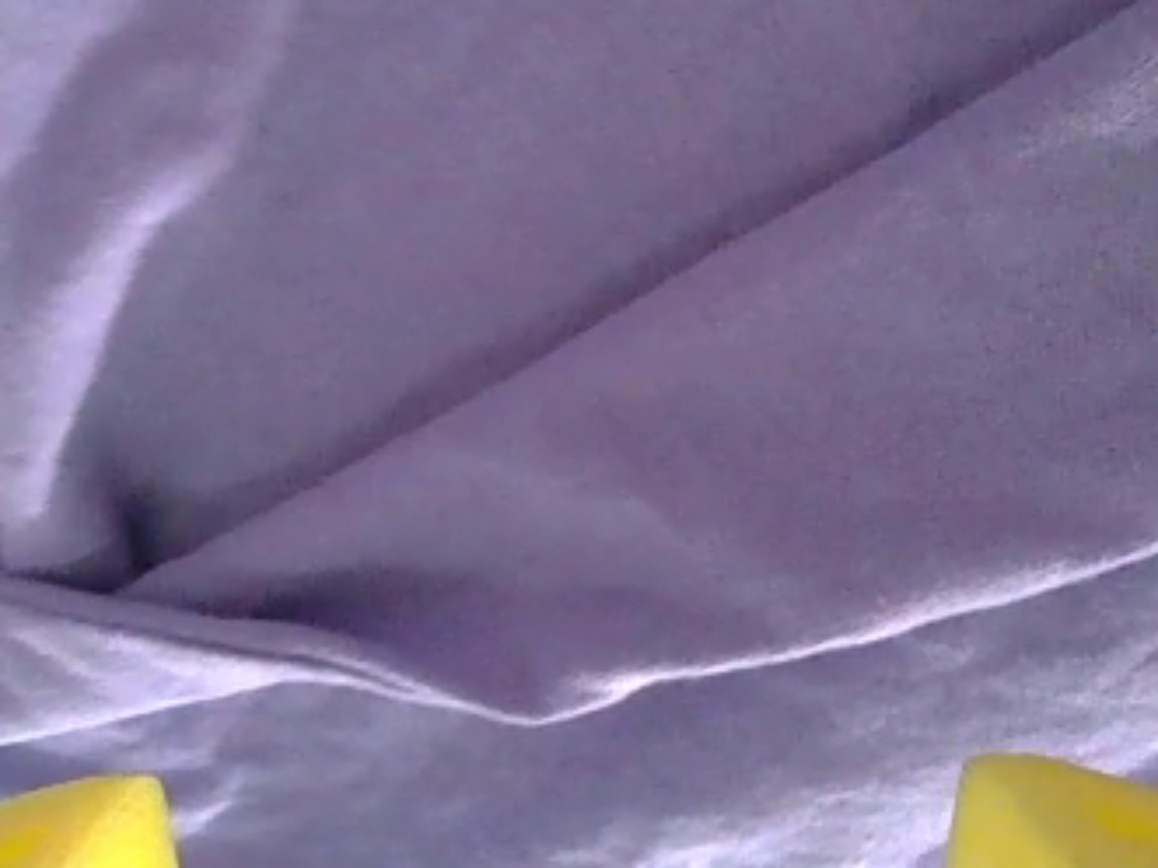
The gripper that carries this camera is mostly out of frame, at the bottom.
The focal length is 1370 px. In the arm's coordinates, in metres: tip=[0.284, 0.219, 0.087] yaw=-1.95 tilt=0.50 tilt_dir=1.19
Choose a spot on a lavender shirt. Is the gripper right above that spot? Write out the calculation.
Lavender shirt: at (634, 155)
Spot straight below the gripper: (864, 382)
Gap right in the image ≈ -0.028 m
Gap up in the image ≈ 0.022 m
Image right, in the arm's axes = (cos(yaw), sin(yaw)) = (cos(-1.95), sin(-1.95)) = (-0.370, -0.929)
Image up, in the arm's axes = (-sin(yaw), cos(yaw)) = (0.929, -0.370)
Move = gap right × image right + gap up × image up = -0.028 × (-0.370, -0.929) + 0.022 × (0.929, -0.370) = (0.031, 0.018) m
Target = tip + move = (0.284, 0.219) + (0.031, 0.018) = (0.315, 0.237) m
Length of the move = √(0.031² + 0.018²) = 0.036 m
Lined up (within 0.02 m)? 0.036 ≥ 0.02, so no
